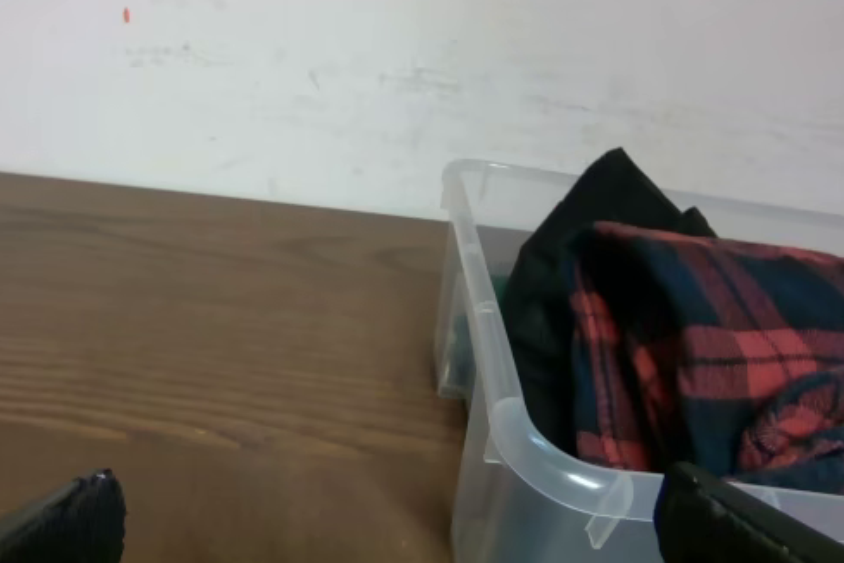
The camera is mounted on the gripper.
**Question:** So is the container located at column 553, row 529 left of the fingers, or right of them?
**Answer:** right

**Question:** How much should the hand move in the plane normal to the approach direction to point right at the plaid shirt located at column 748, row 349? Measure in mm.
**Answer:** right: 137 mm; down: 35 mm

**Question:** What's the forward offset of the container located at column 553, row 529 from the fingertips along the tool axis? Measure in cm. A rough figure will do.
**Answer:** 5 cm

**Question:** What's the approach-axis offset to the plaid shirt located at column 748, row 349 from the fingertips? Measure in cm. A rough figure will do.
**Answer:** 10 cm

